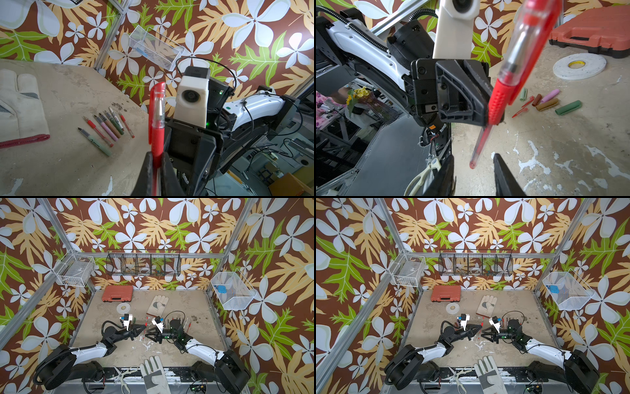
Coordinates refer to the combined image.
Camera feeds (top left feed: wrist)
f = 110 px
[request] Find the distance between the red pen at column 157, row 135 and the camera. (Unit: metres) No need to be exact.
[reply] Maybe 0.09 metres.
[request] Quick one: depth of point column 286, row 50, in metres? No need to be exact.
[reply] About 0.52 metres.
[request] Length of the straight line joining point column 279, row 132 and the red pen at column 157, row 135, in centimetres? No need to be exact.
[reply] approx 48 centimetres
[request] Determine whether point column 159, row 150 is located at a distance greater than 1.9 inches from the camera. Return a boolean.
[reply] true
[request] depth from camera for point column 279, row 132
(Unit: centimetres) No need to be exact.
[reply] Maybe 35 centimetres.
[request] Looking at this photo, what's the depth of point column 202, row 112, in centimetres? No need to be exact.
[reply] Maybe 14 centimetres.
